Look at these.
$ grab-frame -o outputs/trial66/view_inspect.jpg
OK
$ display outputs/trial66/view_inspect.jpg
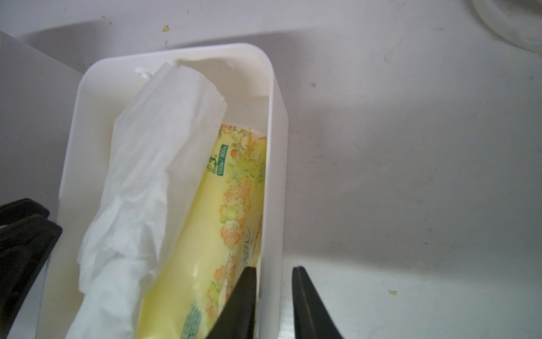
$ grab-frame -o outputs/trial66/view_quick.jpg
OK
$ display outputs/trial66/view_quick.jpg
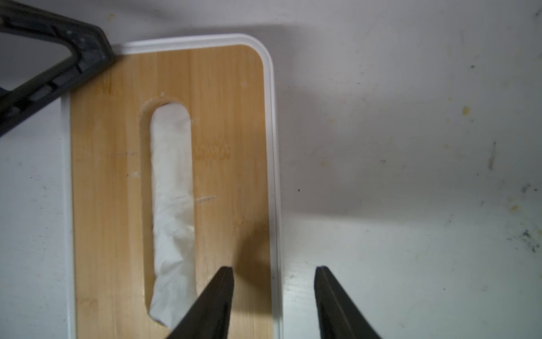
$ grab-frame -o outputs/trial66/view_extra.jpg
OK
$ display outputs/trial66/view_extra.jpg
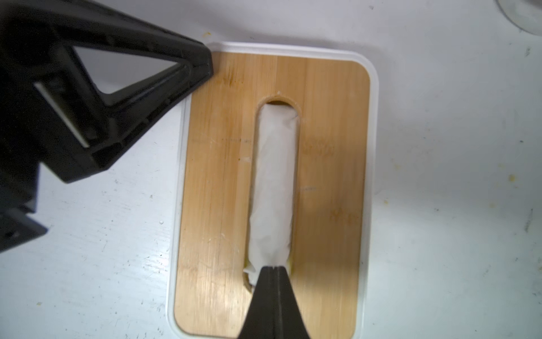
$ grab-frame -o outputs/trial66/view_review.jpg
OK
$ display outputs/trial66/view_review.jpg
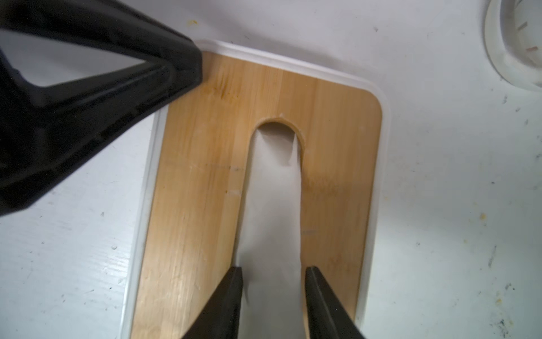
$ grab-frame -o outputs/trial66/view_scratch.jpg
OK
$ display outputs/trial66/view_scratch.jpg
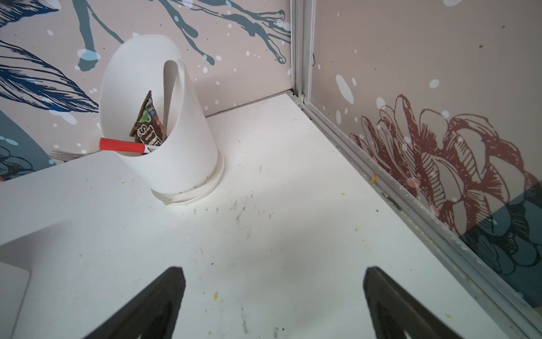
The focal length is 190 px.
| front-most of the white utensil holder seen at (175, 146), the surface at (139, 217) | The white utensil holder seen at (175, 146) |
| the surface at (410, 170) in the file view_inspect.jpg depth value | 12.8 cm |
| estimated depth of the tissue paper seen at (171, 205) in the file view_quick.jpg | 11.7 cm |
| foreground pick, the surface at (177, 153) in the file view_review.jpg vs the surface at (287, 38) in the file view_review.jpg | The surface at (177, 153) in the file view_review.jpg |
